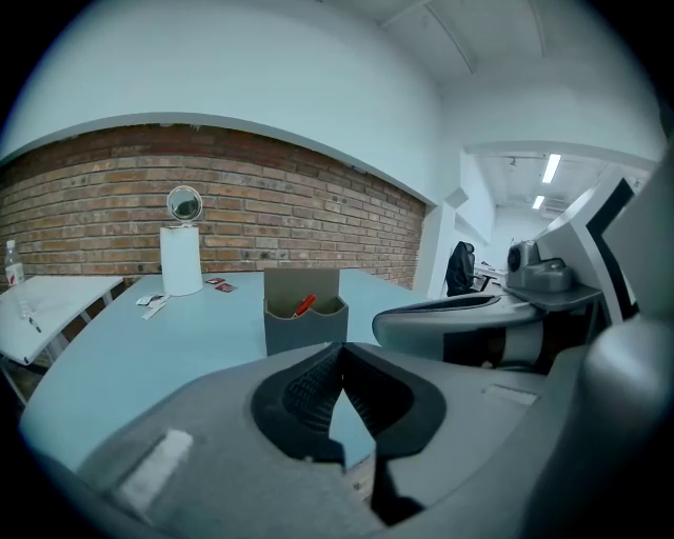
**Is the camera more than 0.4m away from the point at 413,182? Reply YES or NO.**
YES

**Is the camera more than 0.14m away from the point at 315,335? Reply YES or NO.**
YES

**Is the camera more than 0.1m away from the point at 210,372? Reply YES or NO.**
YES

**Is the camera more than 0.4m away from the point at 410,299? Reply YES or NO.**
YES

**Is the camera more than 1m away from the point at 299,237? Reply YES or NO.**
NO

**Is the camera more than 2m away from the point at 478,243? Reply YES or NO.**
YES

